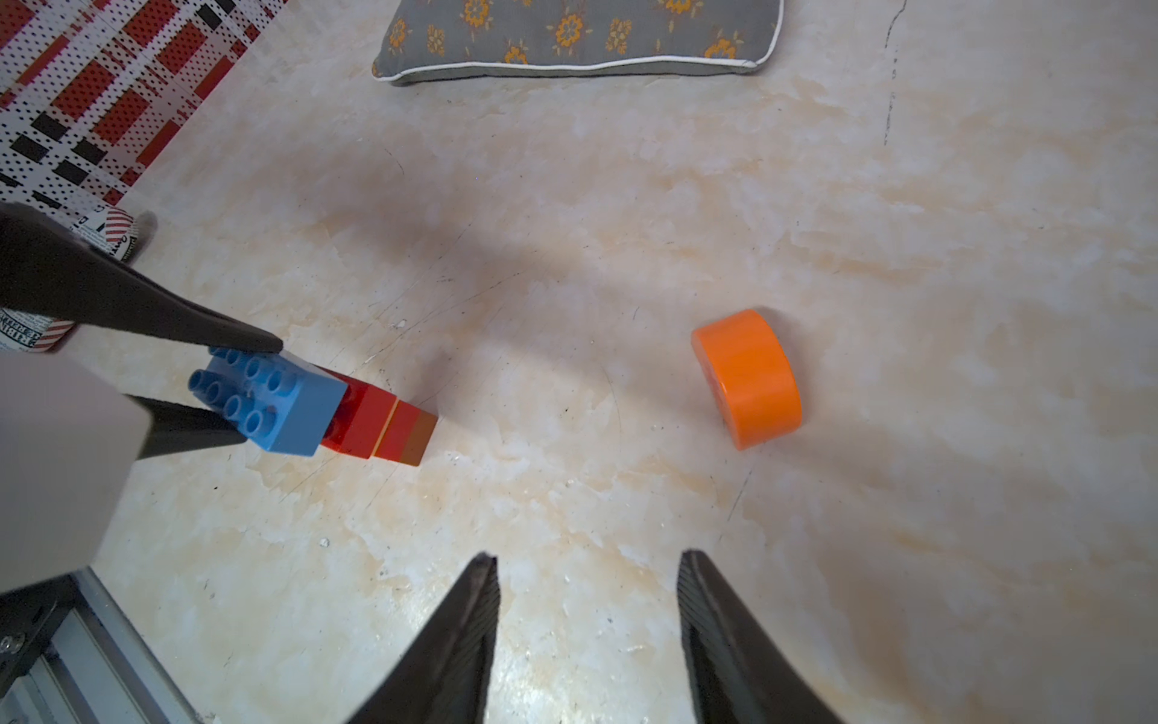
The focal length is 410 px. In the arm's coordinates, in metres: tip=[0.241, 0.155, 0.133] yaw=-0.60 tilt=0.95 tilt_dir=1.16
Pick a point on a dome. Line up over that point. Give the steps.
Dome: at (748, 376)
Going straight down, the gripper lands at: (647, 579)
Error right in the picture ~ 0.057 m
Error up in the picture ~ 0.081 m
Picture right, in the arm's axes = (cos(yaw), sin(yaw)) = (cos(-0.60), sin(-0.60)) = (0.825, -0.565)
Picture up, in the arm's axes = (-sin(yaw), cos(yaw)) = (0.565, 0.825)
Move = error right * picture right + error up * picture up = 0.057 * (0.825, -0.565) + 0.081 * (0.565, 0.825) = (0.093, 0.035) m
Goal = tip + move = (0.241, 0.155) + (0.093, 0.035) = (0.334, 0.190) m
Length of the move = sqrt(0.093**2 + 0.035**2) = 0.099 m
Already lined up (within 0.02 m)? 0.099 >= 0.02, so no
